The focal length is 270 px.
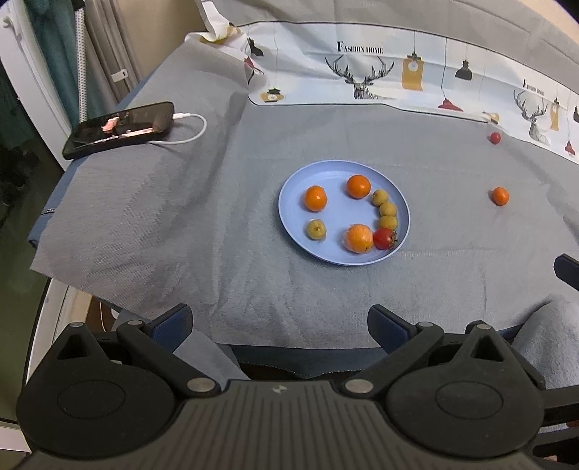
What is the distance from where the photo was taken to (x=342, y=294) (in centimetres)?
33.2

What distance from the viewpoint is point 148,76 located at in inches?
14.66

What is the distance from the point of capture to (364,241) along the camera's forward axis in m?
0.337

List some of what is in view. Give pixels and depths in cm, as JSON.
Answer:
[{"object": "printed cloth", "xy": [398, 72], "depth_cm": 57.4}, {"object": "black phone", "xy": [119, 129], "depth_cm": 27.6}, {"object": "blue plate", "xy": [293, 188], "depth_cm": 41.0}, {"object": "small red cherry tomato", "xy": [495, 137], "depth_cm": 48.0}]

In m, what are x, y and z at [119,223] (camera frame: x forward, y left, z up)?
(0.230, 0.160, 0.018)

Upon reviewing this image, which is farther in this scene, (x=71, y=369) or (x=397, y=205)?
(x=397, y=205)

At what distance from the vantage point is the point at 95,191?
0.235 metres

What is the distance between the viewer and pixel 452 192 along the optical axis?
41.4cm

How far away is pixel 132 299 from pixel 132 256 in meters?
0.041

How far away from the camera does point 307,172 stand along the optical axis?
42.2cm

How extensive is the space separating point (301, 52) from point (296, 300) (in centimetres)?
60.1

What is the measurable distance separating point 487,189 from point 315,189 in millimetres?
367

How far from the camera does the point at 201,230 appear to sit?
355mm

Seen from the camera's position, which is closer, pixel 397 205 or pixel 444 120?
pixel 397 205

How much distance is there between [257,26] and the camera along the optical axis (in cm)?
50.6

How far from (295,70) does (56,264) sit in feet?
2.189

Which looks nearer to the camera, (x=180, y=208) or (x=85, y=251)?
(x=85, y=251)

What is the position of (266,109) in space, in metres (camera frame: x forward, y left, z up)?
(0.563, 0.037, 0.303)
